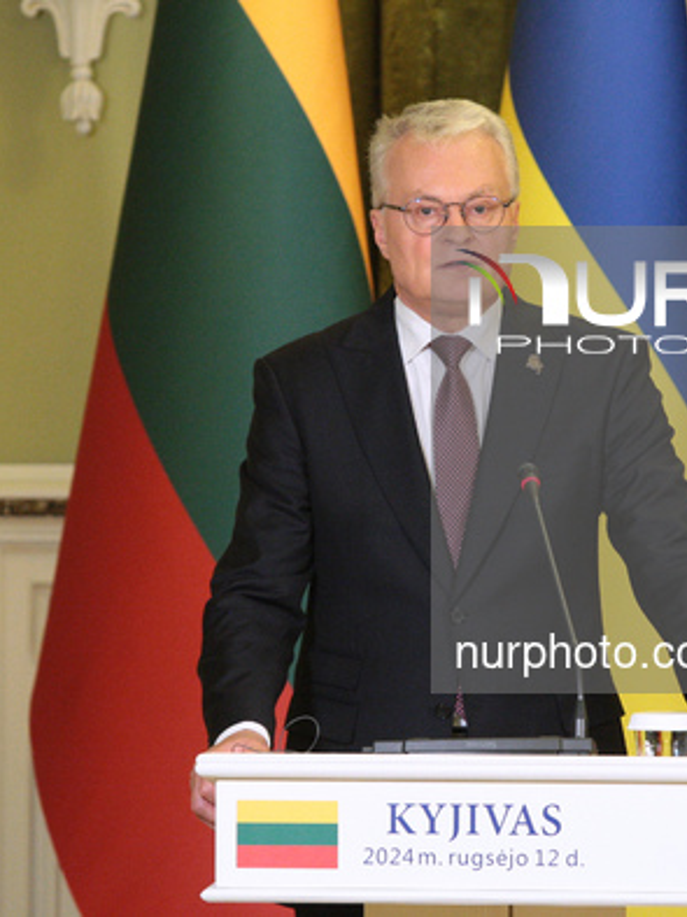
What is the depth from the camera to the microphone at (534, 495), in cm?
854.6
